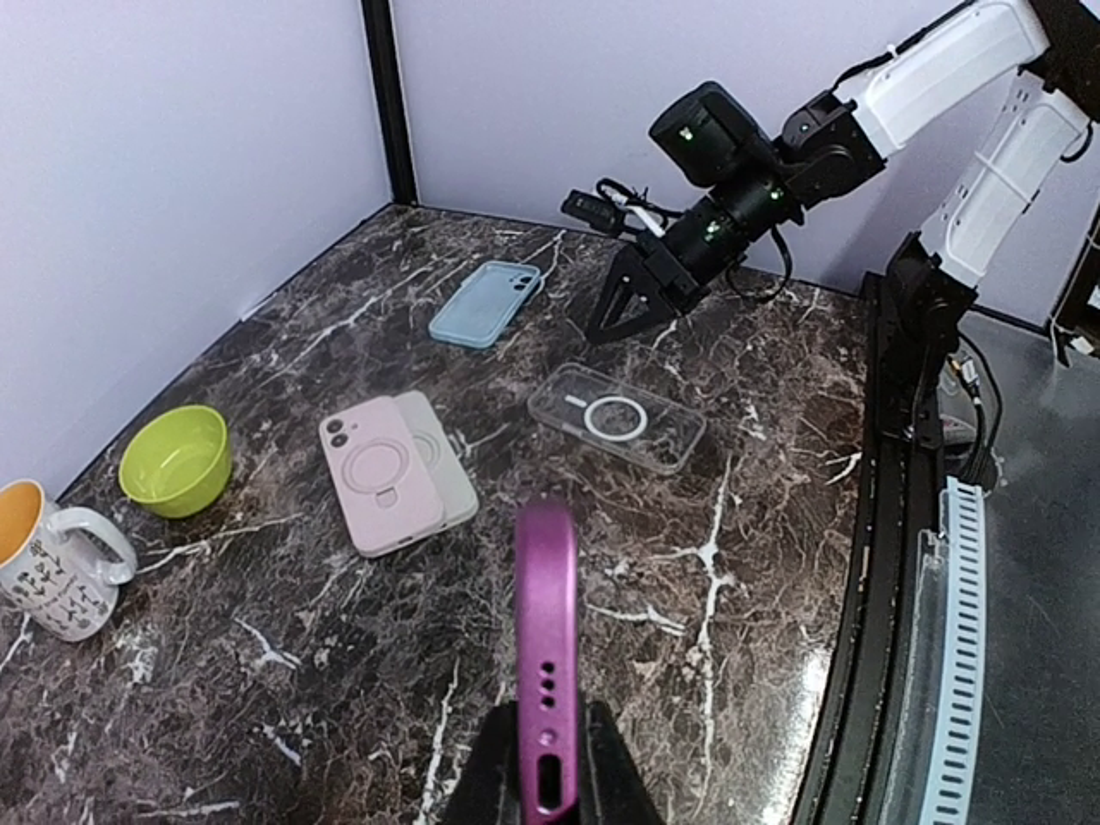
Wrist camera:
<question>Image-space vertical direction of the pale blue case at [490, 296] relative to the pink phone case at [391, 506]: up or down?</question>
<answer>up</answer>
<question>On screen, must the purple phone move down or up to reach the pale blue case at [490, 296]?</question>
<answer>up</answer>
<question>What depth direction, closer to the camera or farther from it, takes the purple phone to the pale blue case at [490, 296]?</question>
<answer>farther</answer>
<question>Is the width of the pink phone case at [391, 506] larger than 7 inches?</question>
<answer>nope</answer>
